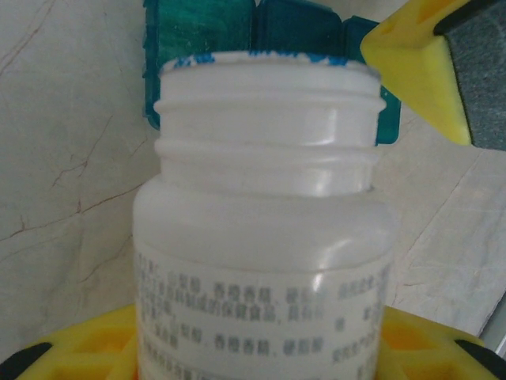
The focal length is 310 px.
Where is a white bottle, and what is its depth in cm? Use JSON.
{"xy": [264, 233], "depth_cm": 4.6}
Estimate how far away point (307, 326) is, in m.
0.05
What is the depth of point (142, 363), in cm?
5.9
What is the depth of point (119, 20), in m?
0.09
